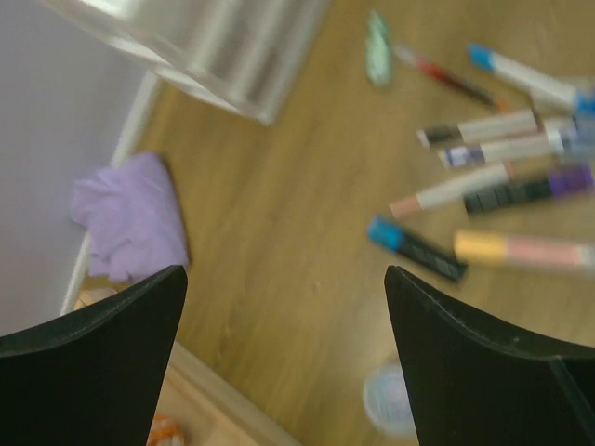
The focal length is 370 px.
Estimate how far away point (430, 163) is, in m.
0.40
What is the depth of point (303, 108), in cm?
48.6
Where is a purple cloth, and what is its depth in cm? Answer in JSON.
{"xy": [126, 208], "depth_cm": 56.1}
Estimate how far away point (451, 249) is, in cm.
38.1
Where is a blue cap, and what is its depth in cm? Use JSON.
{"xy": [385, 232], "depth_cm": 40.2}
